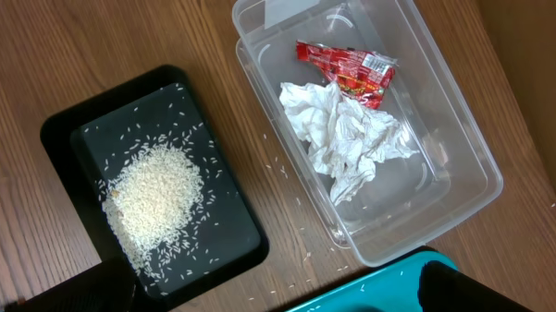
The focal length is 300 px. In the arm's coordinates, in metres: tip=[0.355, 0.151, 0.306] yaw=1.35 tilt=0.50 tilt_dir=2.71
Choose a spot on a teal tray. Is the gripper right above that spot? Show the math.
Teal tray: at (378, 298)
Where the gripper would land: (249, 200)
Error right in the picture ≈ 0.181 m
Error up in the picture ≈ -0.137 m
Picture right, in the arm's axes = (cos(yaw), sin(yaw)) = (cos(1.35), sin(1.35)) = (0.219, 0.976)
Picture up, in the arm's axes = (-sin(yaw), cos(yaw)) = (-0.976, 0.219)
Move = error right × picture right + error up × picture up = 0.181 × (0.219, 0.976) + (-0.137) × (-0.976, 0.219) = (0.173, 0.147) m
Goal = tip + move = (0.355, 0.151) + (0.173, 0.147) = (0.528, 0.298) m
Distance to move = √(0.173² + 0.147²) = 0.227 m
Lined up (within 0.02 m)? 0.227 ≥ 0.02, so no
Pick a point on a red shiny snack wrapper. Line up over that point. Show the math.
Red shiny snack wrapper: at (362, 70)
Where the gripper would land: (249, 200)
Error right in the picture ≈ 0.141 m
Error up in the picture ≈ 0.170 m
Picture right, in the arm's axes = (cos(yaw), sin(yaw)) = (cos(1.35), sin(1.35)) = (0.219, 0.976)
Picture up, in the arm's axes = (-sin(yaw), cos(yaw)) = (-0.976, 0.219)
Move = error right × picture right + error up × picture up = 0.141 × (0.219, 0.976) + 0.170 × (-0.976, 0.219) = (-0.135, 0.175) m
Goal = tip + move = (0.355, 0.151) + (-0.135, 0.175) = (0.220, 0.326) m
Distance to move = √((-0.135)² + 0.175²) = 0.221 m
Already lined up (within 0.02 m)? 0.221 ≥ 0.02, so no
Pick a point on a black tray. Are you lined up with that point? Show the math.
Black tray: at (230, 234)
Where the gripper would land: (249, 200)
Error right in the picture ≈ -0.024 m
Error up in the picture ≈ -0.046 m
Picture right, in the arm's axes = (cos(yaw), sin(yaw)) = (cos(1.35), sin(1.35)) = (0.219, 0.976)
Picture up, in the arm's axes = (-sin(yaw), cos(yaw)) = (-0.976, 0.219)
Move = error right × picture right + error up × picture up = -0.024 × (0.219, 0.976) + (-0.046) × (-0.976, 0.219) = (0.040, -0.033) m
Goal = tip + move = (0.355, 0.151) + (0.040, -0.033) = (0.395, 0.118) m
Distance to move = √(0.040² + (-0.033)²) = 0.052 m
Lined up (within 0.02 m)? 0.052 ≥ 0.02, so no
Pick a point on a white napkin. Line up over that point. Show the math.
White napkin: at (352, 133)
Where the gripper would land: (249, 200)
Error right in the picture ≈ 0.127 m
Error up in the picture ≈ 0.088 m
Picture right, in the arm's axes = (cos(yaw), sin(yaw)) = (cos(1.35), sin(1.35)) = (0.219, 0.976)
Picture up, in the arm's axes = (-sin(yaw), cos(yaw)) = (-0.976, 0.219)
Move = error right × picture right + error up × picture up = 0.127 × (0.219, 0.976) + 0.088 × (-0.976, 0.219) = (-0.058, 0.143) m
Goal = tip + move = (0.355, 0.151) + (-0.058, 0.143) = (0.297, 0.294) m
Distance to move = √((-0.058)² + 0.143²) = 0.154 m
Already lined up (within 0.02 m)? 0.154 ≥ 0.02, so no
